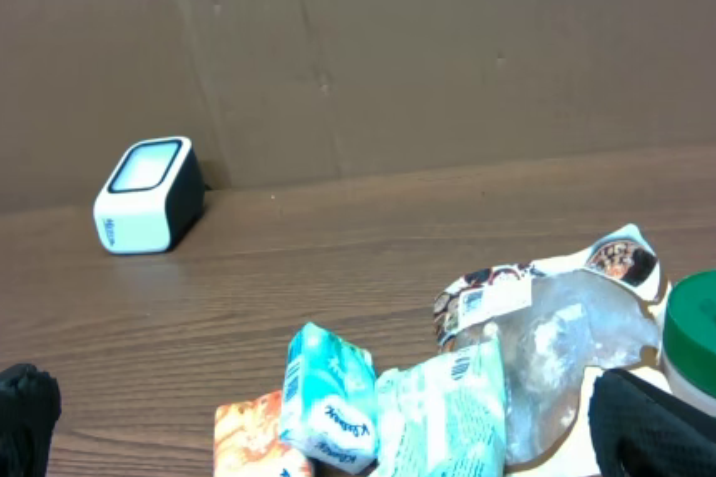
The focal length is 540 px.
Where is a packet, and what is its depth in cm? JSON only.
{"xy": [328, 421], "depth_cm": 27.9}
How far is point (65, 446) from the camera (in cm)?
35.1
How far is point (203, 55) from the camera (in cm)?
63.5
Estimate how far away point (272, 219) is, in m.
0.599
